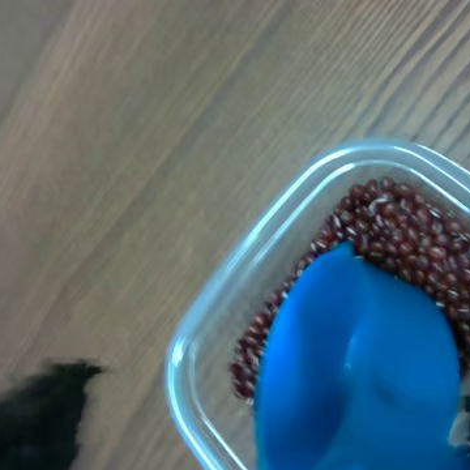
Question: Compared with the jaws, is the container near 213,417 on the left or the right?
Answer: Left, no doubt.

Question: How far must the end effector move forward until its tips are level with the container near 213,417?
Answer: Looks like 0.068 meters.

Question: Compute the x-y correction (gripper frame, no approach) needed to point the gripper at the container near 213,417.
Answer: Move the gripper 0.033 meters to the left and 0.085 meters down.

